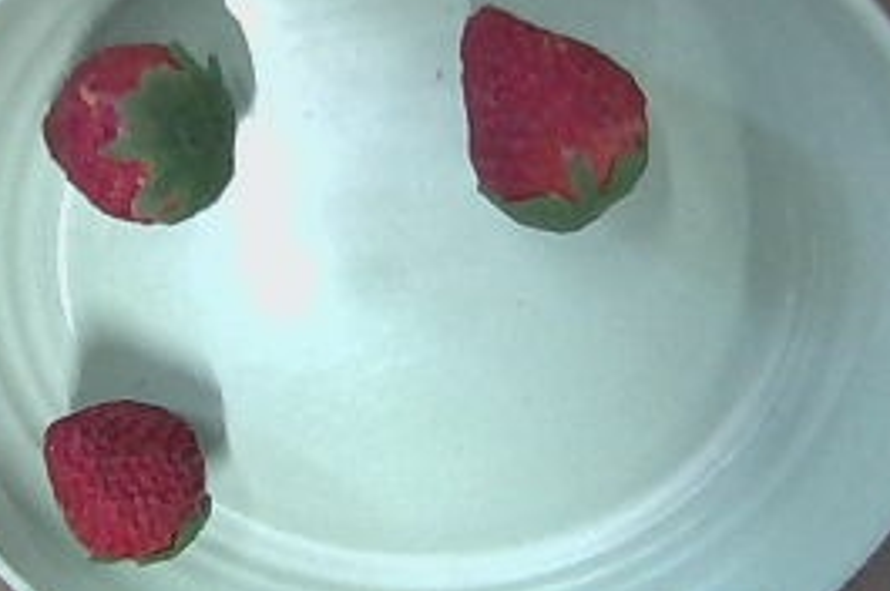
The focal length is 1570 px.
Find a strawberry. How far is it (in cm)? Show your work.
Location: (555, 109)
Opposite edges: (554, 31), (554, 230)
Size in the image = 230 - 31 = 199 px
Actual size: about 3.3 cm
Depth = focal length * actual size / size in the image = 1570 * 3.3 / 199 = 26.0 cm
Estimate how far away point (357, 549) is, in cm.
32.9
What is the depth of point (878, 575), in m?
0.334
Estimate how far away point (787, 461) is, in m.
0.302
